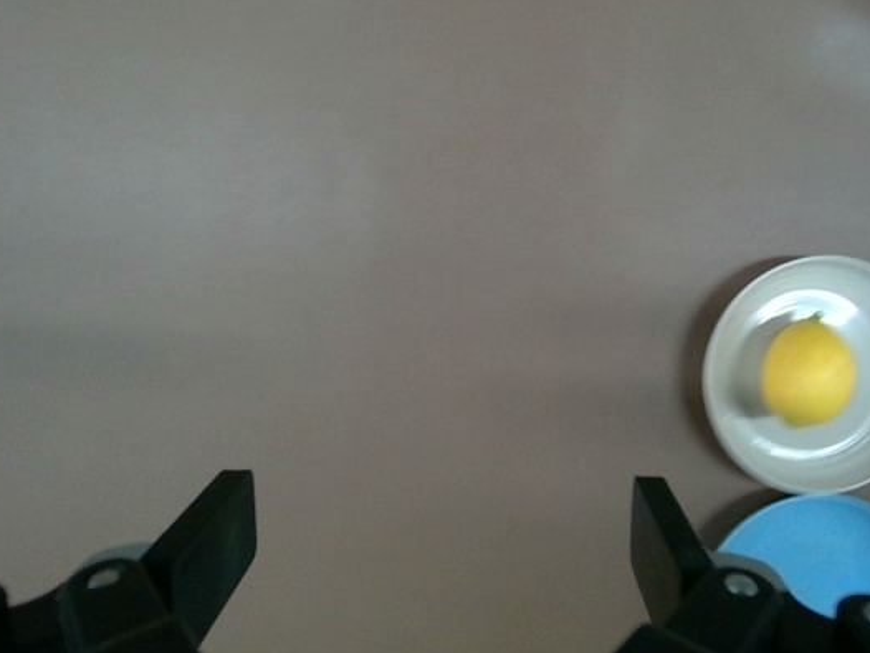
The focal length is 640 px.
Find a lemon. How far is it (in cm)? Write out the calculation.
Position in the image: (807, 366)
Endpoints: (770, 409), (843, 340)
Apparent size = sqrt((843 - 770)^2 + (409 - 340)^2) = 100 px
Real size ≈ 7.6 cm
Distance from the camera = focal length * real size / apparent size = 640 * 7.6 / 100 = 48.6 cm
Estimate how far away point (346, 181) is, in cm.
52.3
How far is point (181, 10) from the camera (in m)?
0.512
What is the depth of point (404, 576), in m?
0.537
